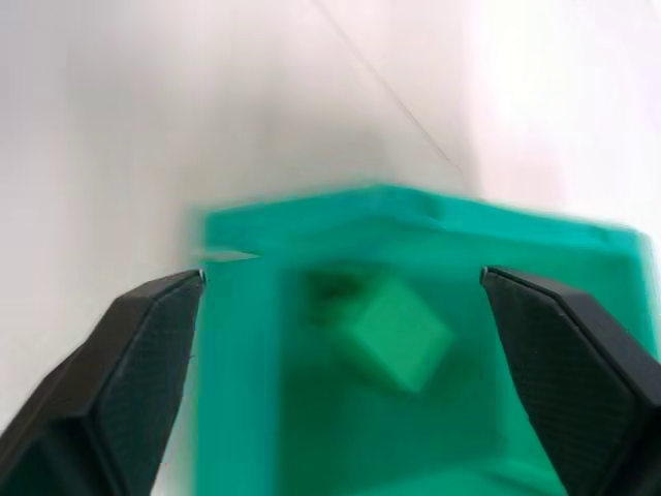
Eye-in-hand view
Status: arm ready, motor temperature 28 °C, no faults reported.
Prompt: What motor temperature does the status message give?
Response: The motor temperature is 28 °C.

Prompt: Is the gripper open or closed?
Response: The gripper is open.

Prompt: If you measured straight from the green block at (398, 333) to pixel (566, 481) with a ruler, what would you get? Answer in inches.
Response: approx. 3.4 in

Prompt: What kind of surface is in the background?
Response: A pale, whitish surface.

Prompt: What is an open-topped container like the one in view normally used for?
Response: Holding or storing things.

